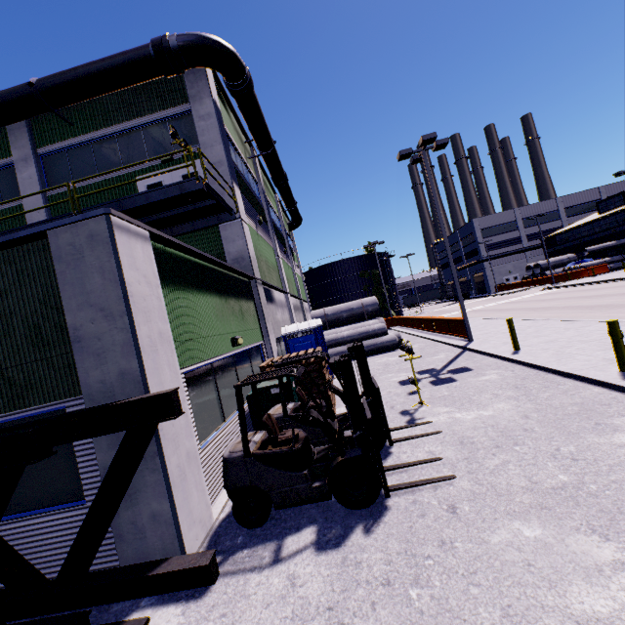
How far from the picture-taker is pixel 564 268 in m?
46.2

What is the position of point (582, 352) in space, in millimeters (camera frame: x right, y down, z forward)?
(8026, 1176, 9289)

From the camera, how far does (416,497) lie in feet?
15.3

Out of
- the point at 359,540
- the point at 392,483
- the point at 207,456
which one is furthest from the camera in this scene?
the point at 207,456

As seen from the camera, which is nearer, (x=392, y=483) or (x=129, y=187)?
(x=392, y=483)

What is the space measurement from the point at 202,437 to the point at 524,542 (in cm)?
528

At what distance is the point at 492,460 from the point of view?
5.13 metres

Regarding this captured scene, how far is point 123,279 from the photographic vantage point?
442 centimetres

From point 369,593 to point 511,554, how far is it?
157 centimetres

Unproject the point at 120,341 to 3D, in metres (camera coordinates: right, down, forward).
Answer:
(-2.69, 0.40, 4.38)

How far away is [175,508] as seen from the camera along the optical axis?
14.2ft

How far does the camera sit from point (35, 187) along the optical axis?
13.2 metres

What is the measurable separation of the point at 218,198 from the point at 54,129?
8923 mm

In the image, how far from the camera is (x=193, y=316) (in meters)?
6.78

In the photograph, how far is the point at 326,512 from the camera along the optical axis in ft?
15.8

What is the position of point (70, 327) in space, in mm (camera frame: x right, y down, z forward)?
(-3432, 215, 4438)

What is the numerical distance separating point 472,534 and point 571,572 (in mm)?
948

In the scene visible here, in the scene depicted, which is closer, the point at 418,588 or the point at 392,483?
the point at 418,588

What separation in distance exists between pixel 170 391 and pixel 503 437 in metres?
5.80

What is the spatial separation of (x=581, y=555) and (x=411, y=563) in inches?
66.1

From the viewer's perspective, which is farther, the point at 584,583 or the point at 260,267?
the point at 260,267

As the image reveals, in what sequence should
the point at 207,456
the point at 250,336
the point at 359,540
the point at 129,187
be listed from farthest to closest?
the point at 129,187, the point at 250,336, the point at 207,456, the point at 359,540

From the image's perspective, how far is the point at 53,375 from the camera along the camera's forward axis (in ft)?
15.4
